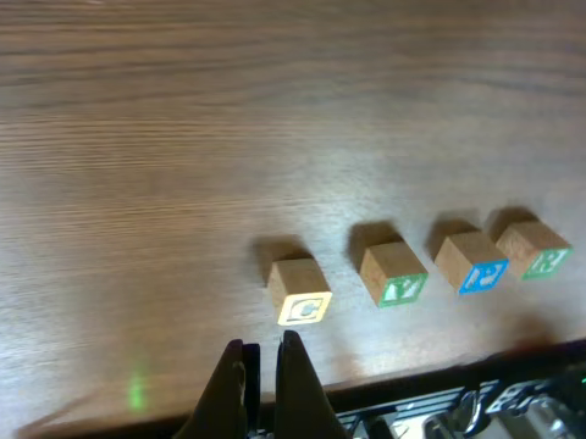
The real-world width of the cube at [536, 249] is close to 4.5 centimetres.
